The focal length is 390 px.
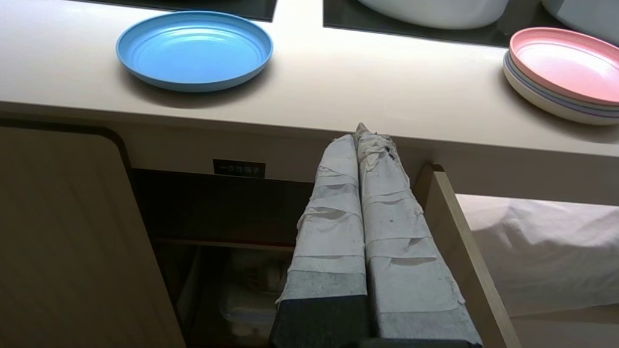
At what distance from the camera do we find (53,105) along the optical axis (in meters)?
0.442

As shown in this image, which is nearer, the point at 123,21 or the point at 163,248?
the point at 123,21

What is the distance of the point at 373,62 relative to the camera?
0.577 m

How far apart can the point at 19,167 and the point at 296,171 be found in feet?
1.155

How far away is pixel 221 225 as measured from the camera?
34.09 inches

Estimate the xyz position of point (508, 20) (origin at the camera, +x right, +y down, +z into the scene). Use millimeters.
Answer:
(390, -302, 740)

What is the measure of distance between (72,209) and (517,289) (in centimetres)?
88.8

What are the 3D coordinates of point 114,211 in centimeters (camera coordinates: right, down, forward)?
(-27.7, 5.3, 56.4)

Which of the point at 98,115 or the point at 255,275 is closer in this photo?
the point at 98,115

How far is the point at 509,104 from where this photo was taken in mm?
535

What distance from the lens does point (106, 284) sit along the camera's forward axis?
2.378ft

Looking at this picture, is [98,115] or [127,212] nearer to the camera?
[98,115]

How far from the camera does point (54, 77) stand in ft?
1.562

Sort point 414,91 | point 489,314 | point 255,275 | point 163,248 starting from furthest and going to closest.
1. point 255,275
2. point 163,248
3. point 414,91
4. point 489,314

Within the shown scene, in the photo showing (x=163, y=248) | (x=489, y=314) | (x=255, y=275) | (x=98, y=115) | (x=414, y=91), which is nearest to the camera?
(x=489, y=314)

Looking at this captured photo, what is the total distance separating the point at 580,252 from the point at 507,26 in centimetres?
51.8

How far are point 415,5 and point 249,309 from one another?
0.759 metres

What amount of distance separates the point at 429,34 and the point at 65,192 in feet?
2.017

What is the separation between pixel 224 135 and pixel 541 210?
0.720 metres

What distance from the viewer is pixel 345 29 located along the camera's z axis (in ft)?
2.104

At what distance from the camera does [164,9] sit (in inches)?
24.74

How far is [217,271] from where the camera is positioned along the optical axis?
1.092 meters

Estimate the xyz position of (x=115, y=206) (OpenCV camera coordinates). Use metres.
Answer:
(-0.272, 0.046, 0.557)
